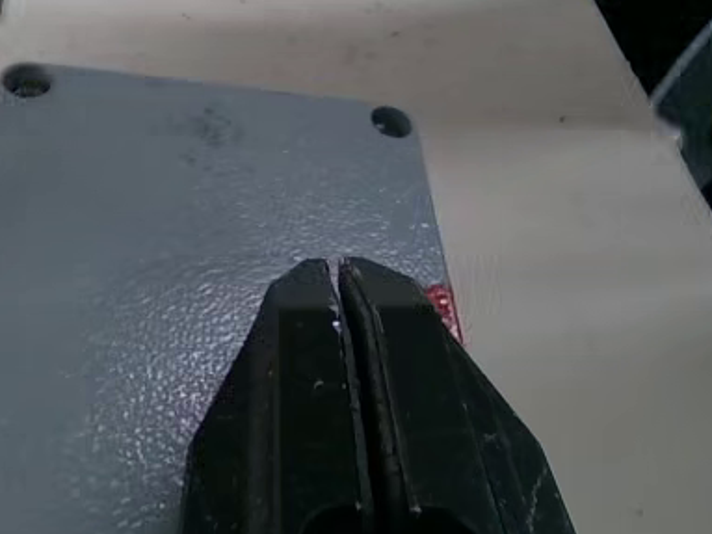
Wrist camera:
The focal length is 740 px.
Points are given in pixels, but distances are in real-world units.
Judging from the image, how far is point (218, 492) from point (261, 2)? -> 19.4 cm
How far back from the lens is point (309, 53)? -> 22.0 cm
how much farther is point (199, 40) compared to point (157, 505) -> 12.3 cm
